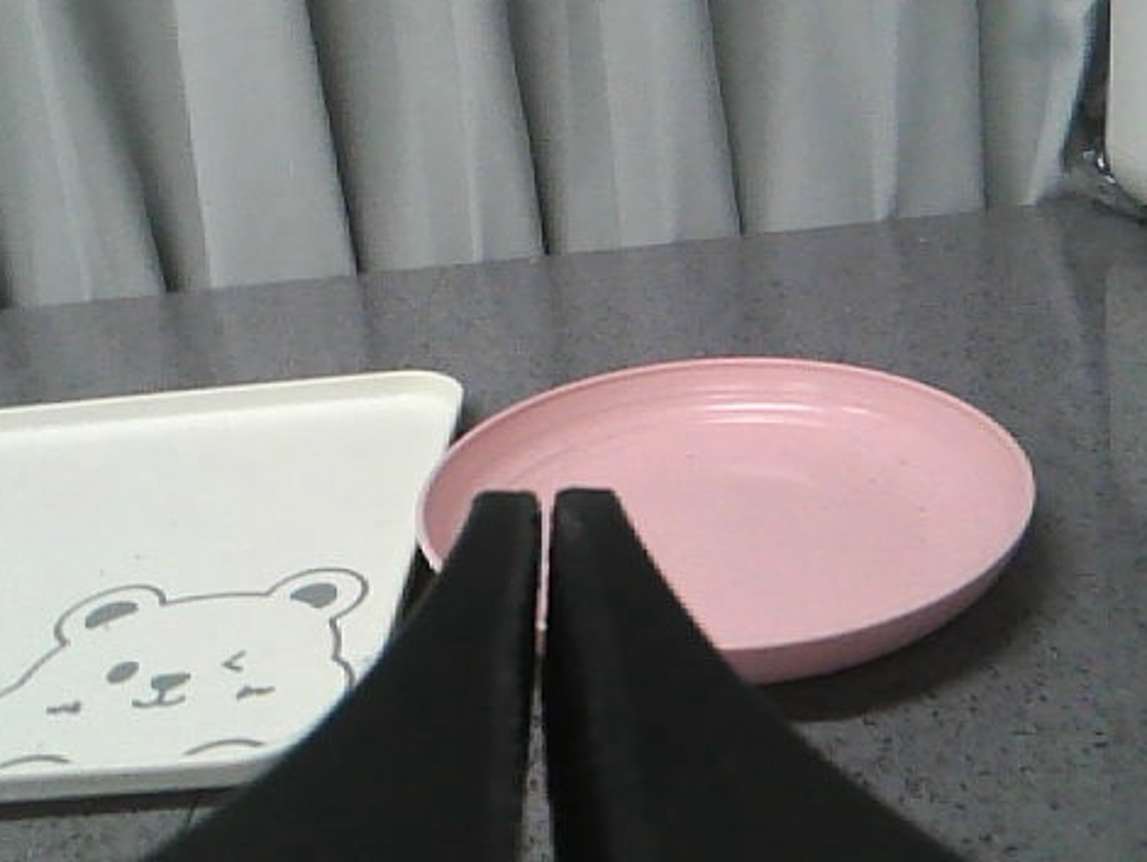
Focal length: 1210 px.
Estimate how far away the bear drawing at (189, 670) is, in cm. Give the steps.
True size: about 10.6 cm
Opposite edges: (5, 687), (343, 657)
Size in the image = sqrt((343 - 5)^2 + (687 - 657)^2) = 339 px
Distance = focal length * true size / size in the image = 1210 * 10.6 / 339 = 37.8 cm
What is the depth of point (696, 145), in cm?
77.5
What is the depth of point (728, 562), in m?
0.388
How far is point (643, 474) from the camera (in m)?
0.450
